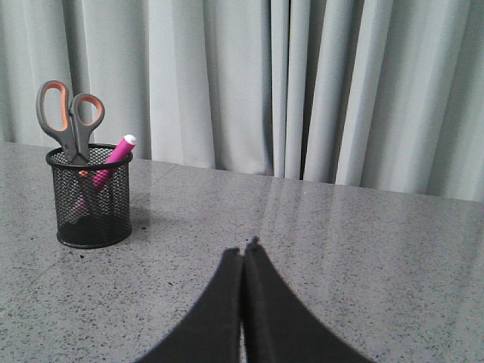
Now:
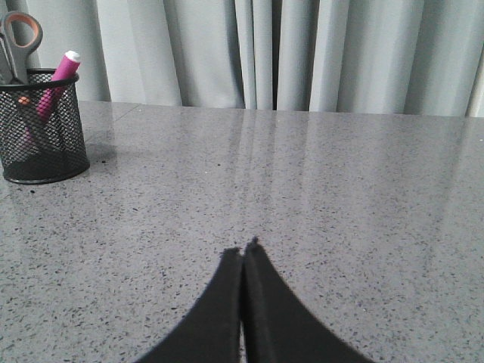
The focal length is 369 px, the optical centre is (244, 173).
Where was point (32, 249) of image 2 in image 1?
[81, 318]
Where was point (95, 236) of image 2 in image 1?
[135, 310]
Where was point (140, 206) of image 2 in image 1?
[174, 280]
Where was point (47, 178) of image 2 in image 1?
[95, 243]
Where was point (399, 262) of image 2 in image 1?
out of view
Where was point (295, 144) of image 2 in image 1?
[319, 222]
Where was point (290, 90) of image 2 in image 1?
[317, 162]
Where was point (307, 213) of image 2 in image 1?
[327, 303]
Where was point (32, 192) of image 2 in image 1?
[82, 257]
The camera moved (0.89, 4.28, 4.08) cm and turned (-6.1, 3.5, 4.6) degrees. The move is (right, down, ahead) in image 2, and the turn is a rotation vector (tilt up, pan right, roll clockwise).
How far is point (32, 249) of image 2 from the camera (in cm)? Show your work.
Match in image 1: (81, 318)
Lens distortion: small
With the camera's turn undone = (81, 318) rotated by (6.1, -3.5, -4.6) degrees = (71, 291)
Parallax in y = 291 − 249 = 42 px
Pixels from centre = 291 − 173 = 118 px
Depth = (focal length × move down − pixels from centre × move ahead) ÷ parallax = (369 × 4.28 − 118 × 4.08) ÷ 42 = (1579.32 − 481.44) ÷ 42 = 1097.88 ÷ 42 = 26.1 cm
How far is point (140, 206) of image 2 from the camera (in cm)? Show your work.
Match in image 1: (174, 280)
Lens distortion: small
With the camera's turn undone = (174, 280) rotated by (6.1, -3.5, -4.6) degrees = (160, 246)
Parallax in y = 246 − 206 = 40 px
Pixels from centre = 246 − 173 = 73 px
Depth = (focal length × move down − pixels from centre × move ahead) ÷ parallax = (369 × 4.28 − 73 × 4.08) ÷ 40 = (1579.32 − 297.84) ÷ 40 = 1281.48 ÷ 40 = 32.0 cm
